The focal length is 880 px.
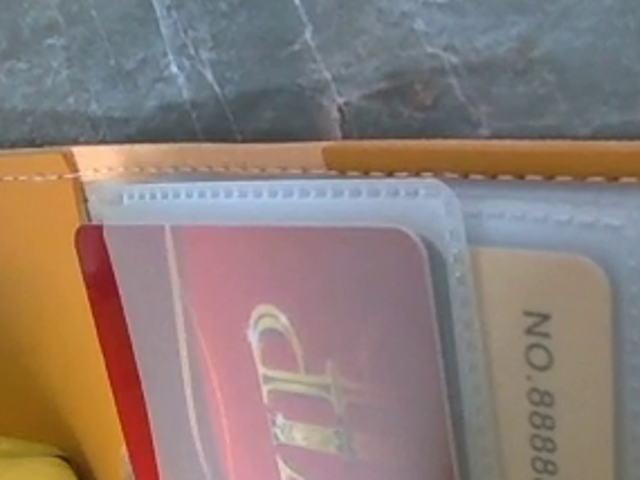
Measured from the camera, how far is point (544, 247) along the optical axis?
7.3cm

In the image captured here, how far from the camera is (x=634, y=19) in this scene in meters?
0.074

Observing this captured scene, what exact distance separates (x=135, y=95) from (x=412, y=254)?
0.179 feet

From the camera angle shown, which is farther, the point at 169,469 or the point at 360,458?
the point at 169,469

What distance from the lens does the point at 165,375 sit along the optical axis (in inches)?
4.15

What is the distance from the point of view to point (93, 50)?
0.122 m

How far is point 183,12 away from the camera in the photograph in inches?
4.31

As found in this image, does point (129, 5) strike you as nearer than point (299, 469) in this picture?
No

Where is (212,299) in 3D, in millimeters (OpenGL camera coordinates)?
(-11, -7, -97)

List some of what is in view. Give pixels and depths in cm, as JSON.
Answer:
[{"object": "gold card", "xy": [553, 469], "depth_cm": 7.6}, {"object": "red card", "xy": [311, 402], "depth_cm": 9.0}]

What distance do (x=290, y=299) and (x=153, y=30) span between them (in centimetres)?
4.3

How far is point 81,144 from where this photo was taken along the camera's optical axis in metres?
0.129

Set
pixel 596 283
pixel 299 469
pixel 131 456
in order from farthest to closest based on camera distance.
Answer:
pixel 131 456 > pixel 299 469 > pixel 596 283

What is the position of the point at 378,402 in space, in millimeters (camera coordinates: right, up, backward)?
(6, -16, -84)

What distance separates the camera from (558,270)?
0.073m

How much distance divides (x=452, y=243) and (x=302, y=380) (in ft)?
0.077

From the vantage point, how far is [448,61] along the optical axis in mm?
87

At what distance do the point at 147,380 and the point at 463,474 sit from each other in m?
0.045
